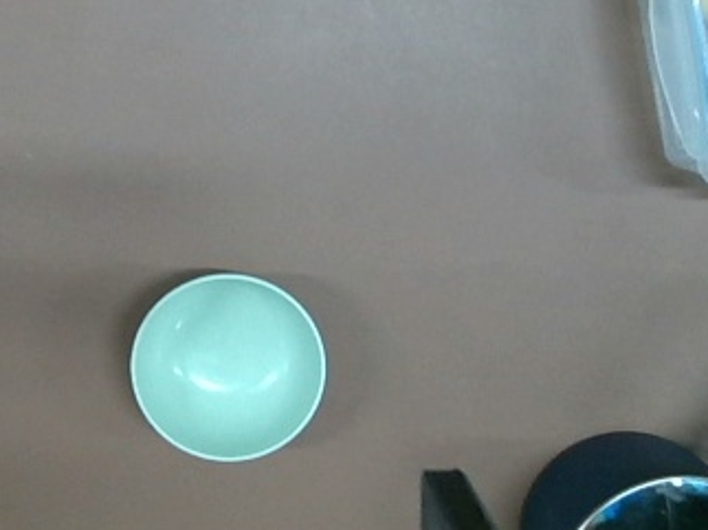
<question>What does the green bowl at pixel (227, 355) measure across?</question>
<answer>136 mm.</answer>
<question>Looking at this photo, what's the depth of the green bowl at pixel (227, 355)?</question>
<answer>633 mm.</answer>
